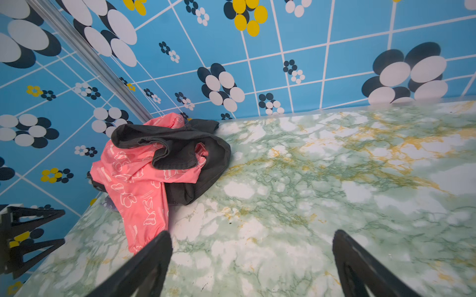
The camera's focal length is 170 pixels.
Q1. A puck slides from the coral-pink garment at [133, 182] horizontally toward the left border of the image. Will it go over the image's central vertical line?
(A) no
(B) yes
A1. A

Q2. Looking at this photo's reflection in a mirror, which side of the picture is the coral-pink garment at [133, 182] on, right or left?
(A) left
(B) right
A2. B

